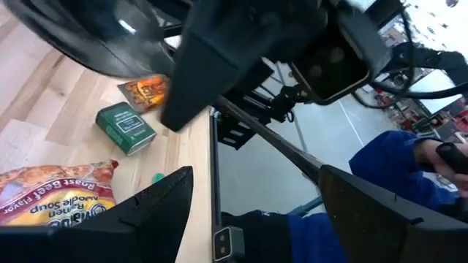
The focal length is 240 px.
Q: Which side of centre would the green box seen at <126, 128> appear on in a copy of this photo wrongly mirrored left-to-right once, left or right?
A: Right
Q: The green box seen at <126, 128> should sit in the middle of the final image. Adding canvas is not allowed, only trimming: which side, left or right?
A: Right
